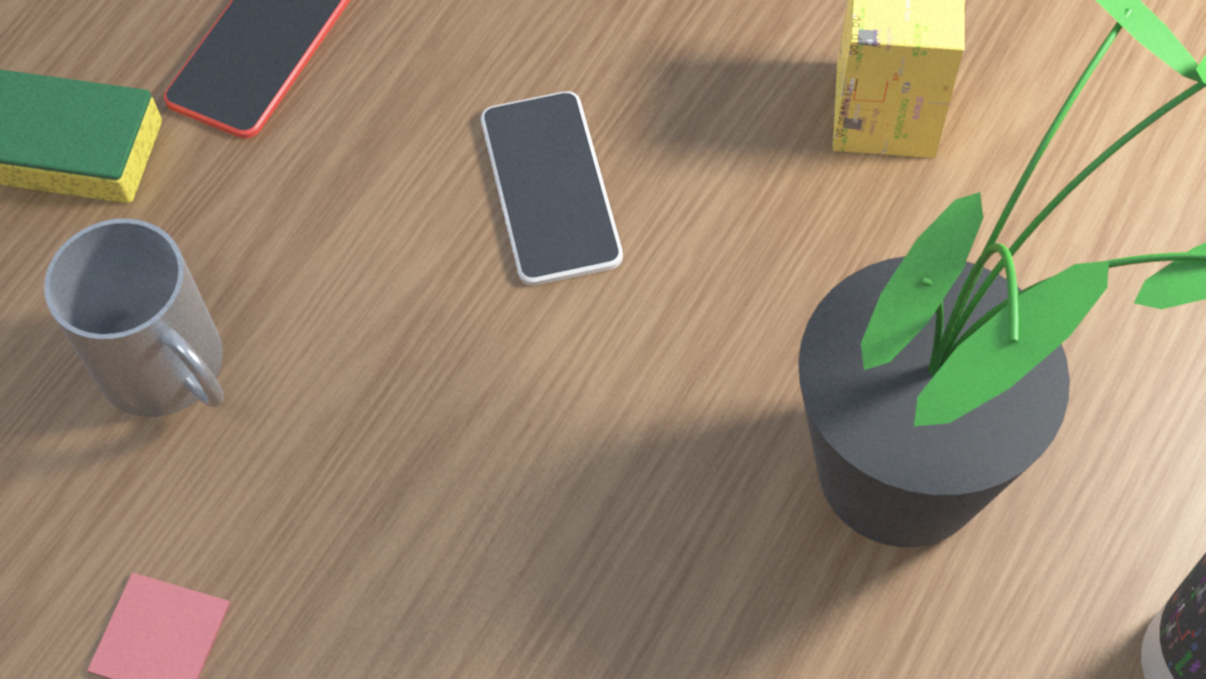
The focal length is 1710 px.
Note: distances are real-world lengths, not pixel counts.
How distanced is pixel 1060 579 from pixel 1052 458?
0.079 meters

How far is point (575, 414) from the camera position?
1.075m

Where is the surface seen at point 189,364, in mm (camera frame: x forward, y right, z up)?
(1002, -242, -14)

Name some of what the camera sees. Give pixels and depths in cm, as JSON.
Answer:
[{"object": "tile", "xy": [158, 632], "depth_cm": 101.0}, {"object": "mug", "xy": [123, 296], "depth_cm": 109.3}]

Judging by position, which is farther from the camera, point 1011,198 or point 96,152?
point 96,152

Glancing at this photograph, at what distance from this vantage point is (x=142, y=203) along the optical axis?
115.7 centimetres

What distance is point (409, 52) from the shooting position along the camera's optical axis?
1212 millimetres

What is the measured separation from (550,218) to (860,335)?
0.886 feet

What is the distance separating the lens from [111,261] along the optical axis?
1058mm

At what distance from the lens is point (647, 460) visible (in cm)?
105.9

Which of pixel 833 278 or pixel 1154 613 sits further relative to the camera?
pixel 833 278

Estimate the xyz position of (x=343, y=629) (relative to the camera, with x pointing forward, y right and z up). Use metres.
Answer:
(1.012, -0.154, -0.172)

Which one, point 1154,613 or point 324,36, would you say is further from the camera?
point 324,36

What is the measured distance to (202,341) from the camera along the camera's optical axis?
105.6cm

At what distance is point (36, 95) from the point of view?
3.803 feet

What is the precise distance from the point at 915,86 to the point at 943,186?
8.7 centimetres

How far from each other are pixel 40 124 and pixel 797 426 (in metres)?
0.544

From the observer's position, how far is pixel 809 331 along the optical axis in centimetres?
94.8
